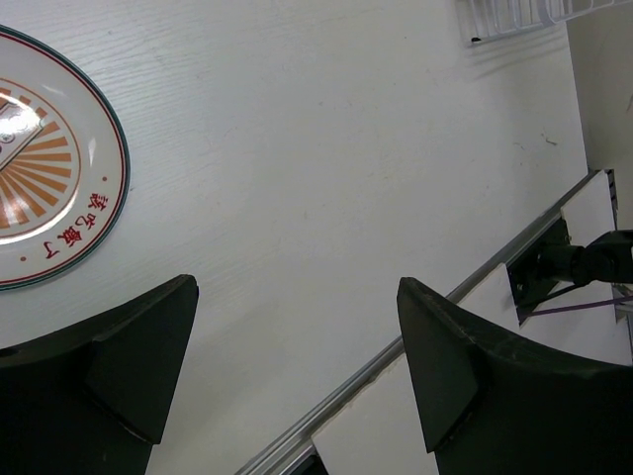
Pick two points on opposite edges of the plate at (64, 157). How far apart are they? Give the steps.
Actual size ~ 15.7 cm
Edges: (64, 57), (64, 270)
Size in pixels = 270 - 57 = 213 px
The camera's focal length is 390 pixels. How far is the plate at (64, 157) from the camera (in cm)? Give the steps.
Distance = focal length * actual size / size in pixels = 390 * 15.7 / 213 = 28.7 cm
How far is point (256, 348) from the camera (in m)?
0.394
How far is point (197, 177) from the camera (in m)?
0.350
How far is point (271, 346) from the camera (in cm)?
40.3
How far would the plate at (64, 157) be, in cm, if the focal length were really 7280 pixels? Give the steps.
Distance = focal length * actual size / size in pixels = 7280 * 15.7 / 213 = 536.6 cm
